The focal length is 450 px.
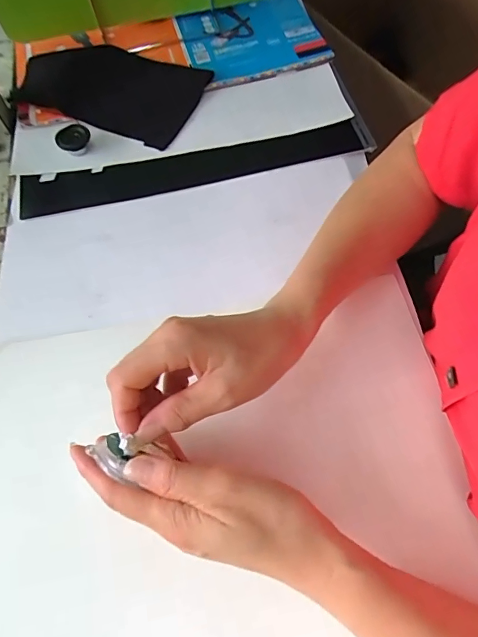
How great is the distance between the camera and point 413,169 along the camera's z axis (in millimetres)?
370

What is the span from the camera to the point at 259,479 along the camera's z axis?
25.2 cm

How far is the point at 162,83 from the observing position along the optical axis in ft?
1.77

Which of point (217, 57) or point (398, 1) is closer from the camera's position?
point (217, 57)

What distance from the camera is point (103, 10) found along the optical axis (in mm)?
655

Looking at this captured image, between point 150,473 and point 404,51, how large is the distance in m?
1.54

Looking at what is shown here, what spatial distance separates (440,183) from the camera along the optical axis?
359 millimetres

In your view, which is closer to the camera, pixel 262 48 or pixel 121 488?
pixel 121 488

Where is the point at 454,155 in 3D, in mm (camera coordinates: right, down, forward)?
(158, -119, 328)

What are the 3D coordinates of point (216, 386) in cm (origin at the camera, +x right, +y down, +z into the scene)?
(-1.4, 4.1, 26.8)

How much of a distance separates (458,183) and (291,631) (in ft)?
1.21

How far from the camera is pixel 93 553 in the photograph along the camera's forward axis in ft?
1.22

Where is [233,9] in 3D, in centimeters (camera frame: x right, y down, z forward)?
(-0.7, -40.2, 58.1)

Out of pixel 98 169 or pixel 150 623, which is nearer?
pixel 150 623

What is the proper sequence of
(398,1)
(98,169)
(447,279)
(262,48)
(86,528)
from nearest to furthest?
(447,279) → (86,528) → (98,169) → (262,48) → (398,1)

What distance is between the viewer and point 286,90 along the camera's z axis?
536 mm

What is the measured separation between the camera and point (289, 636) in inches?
13.53

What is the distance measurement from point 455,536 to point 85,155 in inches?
19.13

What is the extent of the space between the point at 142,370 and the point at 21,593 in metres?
0.22

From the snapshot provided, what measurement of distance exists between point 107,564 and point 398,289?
0.33m

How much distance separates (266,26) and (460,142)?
374 millimetres

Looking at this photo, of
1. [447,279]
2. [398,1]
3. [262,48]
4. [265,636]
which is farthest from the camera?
[398,1]

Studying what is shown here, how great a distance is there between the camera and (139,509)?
0.26 metres
